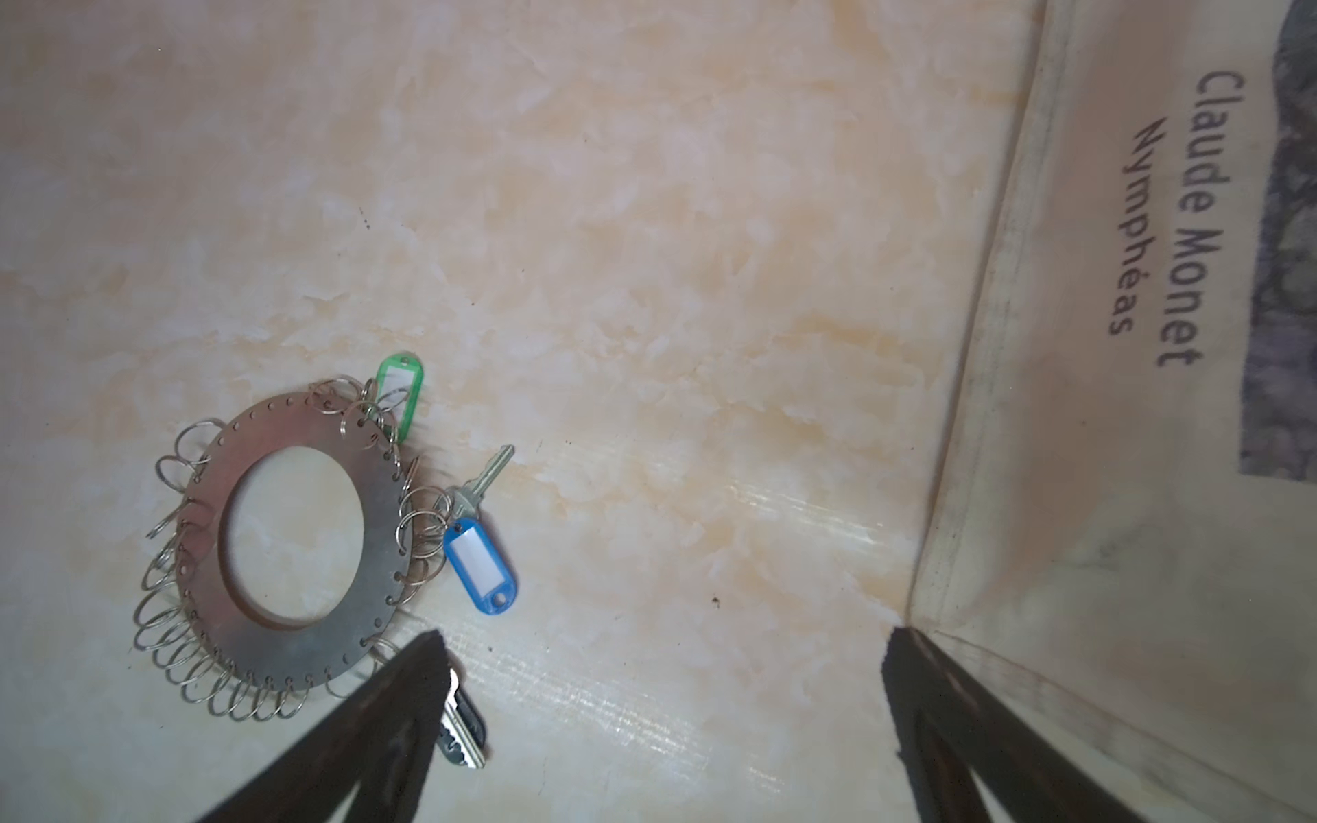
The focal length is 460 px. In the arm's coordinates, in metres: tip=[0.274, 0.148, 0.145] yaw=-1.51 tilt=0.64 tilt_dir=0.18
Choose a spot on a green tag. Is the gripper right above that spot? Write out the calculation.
Green tag: pixel (398, 391)
Spot straight below the gripper: (686, 551)
Gap right in the picture ≈ -0.158 m
Gap up in the picture ≈ 0.078 m
Picture right, in the arm's axes = (cos(yaw), sin(yaw)) = (cos(-1.51), sin(-1.51)) = (0.061, -0.998)
Picture up, in the arm's axes = (-sin(yaw), cos(yaw)) = (0.998, 0.061)
Move = gap right × picture right + gap up × picture up = -0.158 × (0.061, -0.998) + 0.078 × (0.998, 0.061) = (0.068, 0.162) m
Target = tip + move = (0.274, 0.148) + (0.068, 0.162) = (0.342, 0.310) m
Length of the move = √(0.068² + 0.162²) = 0.176 m
Lined up (within 0.02 m)? 0.176 ≥ 0.02, so no
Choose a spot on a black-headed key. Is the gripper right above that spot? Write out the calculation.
Black-headed key: pixel (464, 719)
Spot straight below the gripper: (686, 551)
Gap right in the picture ≈ -0.111 m
Gap up in the picture ≈ -0.074 m
Picture right, in the arm's axes = (cos(yaw), sin(yaw)) = (cos(-1.51), sin(-1.51)) = (0.061, -0.998)
Picture up, in the arm's axes = (-sin(yaw), cos(yaw)) = (0.998, 0.061)
Move = gap right × picture right + gap up × picture up = -0.111 × (0.061, -0.998) + (-0.074) × (0.998, 0.061) = (-0.081, 0.106) m
Target = tip + move = (0.274, 0.148) + (-0.081, 0.106) = (0.193, 0.254) m
Length of the move = √((-0.081)² + 0.106²) = 0.133 m
Lined up (within 0.02 m)? 0.133 ≥ 0.02, so no
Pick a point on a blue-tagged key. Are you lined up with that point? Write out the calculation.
Blue-tagged key: pixel (479, 566)
Spot straight below the gripper: (686, 551)
Gap right in the picture ≈ -0.105 m
Gap up in the picture ≈ -0.007 m
Picture right, in the arm's axes = (cos(yaw), sin(yaw)) = (cos(-1.51), sin(-1.51)) = (0.061, -0.998)
Picture up, in the arm's axes = (-sin(yaw), cos(yaw)) = (0.998, 0.061)
Move = gap right × picture right + gap up × picture up = -0.105 × (0.061, -0.998) + (-0.007) × (0.998, 0.061) = (-0.013, 0.104) m
Target = tip + move = (0.274, 0.148) + (-0.013, 0.104) = (0.261, 0.252) m
Length of the move = √((-0.013)² + 0.104²) = 0.105 m
Lined up (within 0.02 m)? 0.105 ≥ 0.02, so no
